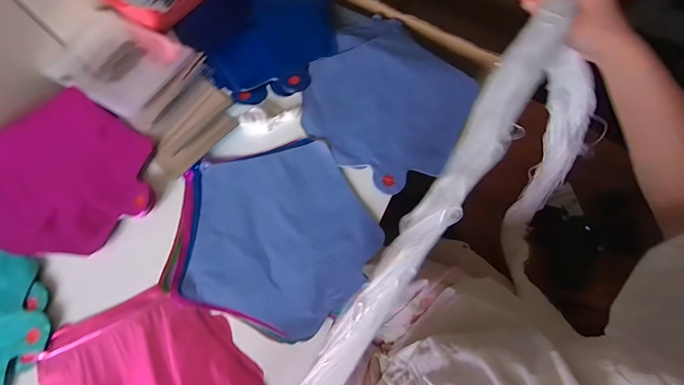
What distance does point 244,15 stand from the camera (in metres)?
0.564

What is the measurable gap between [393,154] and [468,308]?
0.218 meters

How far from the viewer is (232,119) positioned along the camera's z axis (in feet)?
1.560

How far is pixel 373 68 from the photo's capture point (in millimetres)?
507

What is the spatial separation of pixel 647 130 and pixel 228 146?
0.491 meters

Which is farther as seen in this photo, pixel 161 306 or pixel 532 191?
pixel 532 191

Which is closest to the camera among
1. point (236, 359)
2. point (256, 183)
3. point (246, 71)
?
point (236, 359)

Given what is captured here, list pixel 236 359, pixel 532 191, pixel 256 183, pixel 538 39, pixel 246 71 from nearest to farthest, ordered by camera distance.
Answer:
pixel 538 39 < pixel 236 359 < pixel 256 183 < pixel 246 71 < pixel 532 191

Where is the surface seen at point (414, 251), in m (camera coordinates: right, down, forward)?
(0.059, 0.048, 0.274)

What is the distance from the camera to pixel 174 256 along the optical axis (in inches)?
16.25

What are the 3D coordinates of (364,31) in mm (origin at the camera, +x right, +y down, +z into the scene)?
(36, -258, 541)

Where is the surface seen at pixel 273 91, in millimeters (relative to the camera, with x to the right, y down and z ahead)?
(-99, -146, 491)

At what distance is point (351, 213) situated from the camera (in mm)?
431

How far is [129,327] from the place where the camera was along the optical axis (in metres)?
0.386

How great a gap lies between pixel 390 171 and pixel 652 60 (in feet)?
0.966

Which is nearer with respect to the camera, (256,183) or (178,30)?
(256,183)

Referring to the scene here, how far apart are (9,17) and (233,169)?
365 mm

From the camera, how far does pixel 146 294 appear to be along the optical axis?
39.7cm

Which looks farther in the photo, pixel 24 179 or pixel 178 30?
pixel 178 30

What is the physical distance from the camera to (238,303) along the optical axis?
398 mm

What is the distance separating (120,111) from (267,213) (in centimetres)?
24.9

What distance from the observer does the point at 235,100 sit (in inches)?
19.08

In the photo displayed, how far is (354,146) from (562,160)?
0.314 m
